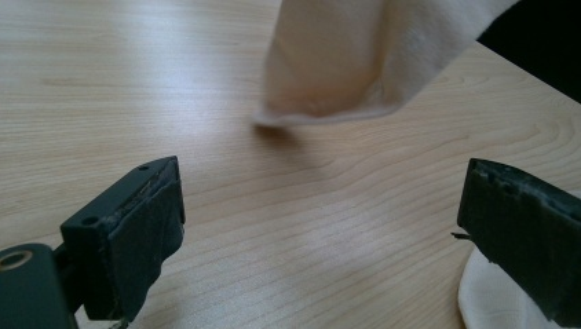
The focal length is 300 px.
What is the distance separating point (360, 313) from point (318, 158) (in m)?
0.092

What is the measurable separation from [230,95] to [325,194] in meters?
0.098

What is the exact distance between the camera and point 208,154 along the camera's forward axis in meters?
0.161

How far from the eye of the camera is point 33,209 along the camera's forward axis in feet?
0.370

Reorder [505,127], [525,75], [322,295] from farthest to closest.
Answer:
[525,75] > [505,127] > [322,295]

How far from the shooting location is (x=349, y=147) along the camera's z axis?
20.4 centimetres

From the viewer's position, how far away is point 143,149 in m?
0.150

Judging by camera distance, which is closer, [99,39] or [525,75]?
[99,39]

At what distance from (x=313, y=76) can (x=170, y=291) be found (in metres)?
0.119

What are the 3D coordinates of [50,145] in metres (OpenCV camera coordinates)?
(-0.111, -0.009, 0.136)

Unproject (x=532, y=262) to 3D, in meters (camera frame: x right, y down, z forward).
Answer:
(0.056, 0.023, 0.068)

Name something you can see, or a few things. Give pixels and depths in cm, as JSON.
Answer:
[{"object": "hanging sock", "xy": [343, 62], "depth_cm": 14.4}, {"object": "flat sock", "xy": [485, 306], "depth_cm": 14.3}]

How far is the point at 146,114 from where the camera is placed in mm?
169

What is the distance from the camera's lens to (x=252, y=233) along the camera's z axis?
0.134 metres

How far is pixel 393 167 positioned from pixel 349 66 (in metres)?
0.087

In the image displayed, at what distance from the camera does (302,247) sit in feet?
0.448

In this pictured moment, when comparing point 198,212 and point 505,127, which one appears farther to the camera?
point 505,127

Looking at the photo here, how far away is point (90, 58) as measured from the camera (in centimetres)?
19.1
